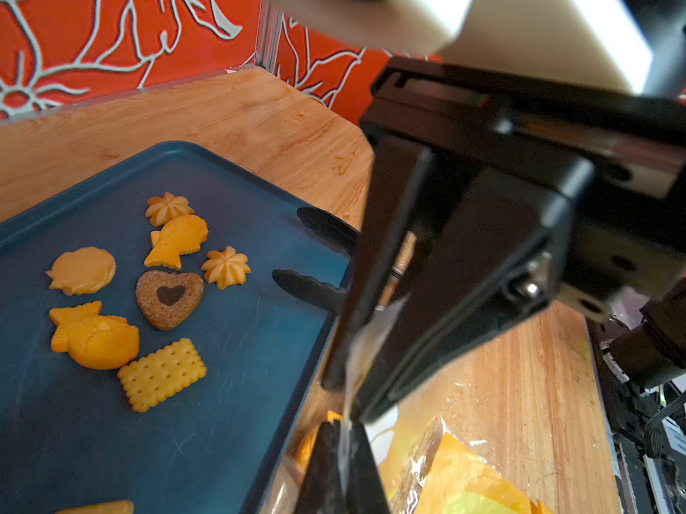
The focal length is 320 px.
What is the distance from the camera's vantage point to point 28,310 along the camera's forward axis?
8.99 inches

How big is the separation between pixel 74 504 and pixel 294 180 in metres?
0.365

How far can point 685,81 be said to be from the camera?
3.84 inches

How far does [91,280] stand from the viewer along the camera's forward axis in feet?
0.789

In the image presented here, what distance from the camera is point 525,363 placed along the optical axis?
36.8cm

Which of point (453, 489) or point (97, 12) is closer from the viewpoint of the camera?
point (453, 489)

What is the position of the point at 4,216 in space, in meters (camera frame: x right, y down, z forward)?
(-0.286, -0.032, 0.272)

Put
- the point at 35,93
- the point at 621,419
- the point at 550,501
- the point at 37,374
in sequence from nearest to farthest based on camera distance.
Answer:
1. the point at 37,374
2. the point at 550,501
3. the point at 621,419
4. the point at 35,93

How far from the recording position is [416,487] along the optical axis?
0.243 meters

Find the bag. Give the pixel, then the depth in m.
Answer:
[452,473], 0.252 m

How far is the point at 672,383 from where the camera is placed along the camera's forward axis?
423mm

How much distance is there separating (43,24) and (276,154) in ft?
0.921

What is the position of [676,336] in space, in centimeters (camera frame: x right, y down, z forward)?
(36.5, 8.1, 34.4)

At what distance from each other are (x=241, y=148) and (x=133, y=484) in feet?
1.254

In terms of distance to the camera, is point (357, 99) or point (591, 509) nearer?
point (591, 509)

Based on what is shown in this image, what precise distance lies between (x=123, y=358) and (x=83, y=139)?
27.7 centimetres

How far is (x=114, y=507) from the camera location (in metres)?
0.173

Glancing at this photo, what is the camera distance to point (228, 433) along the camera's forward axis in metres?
0.220
